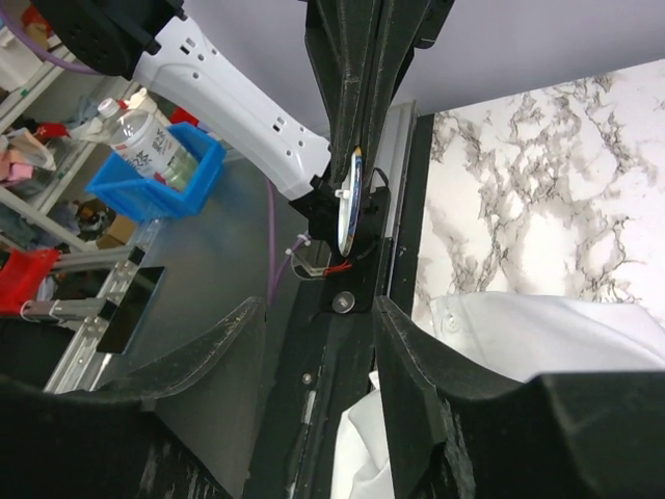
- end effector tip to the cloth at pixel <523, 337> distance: 18 centimeters.
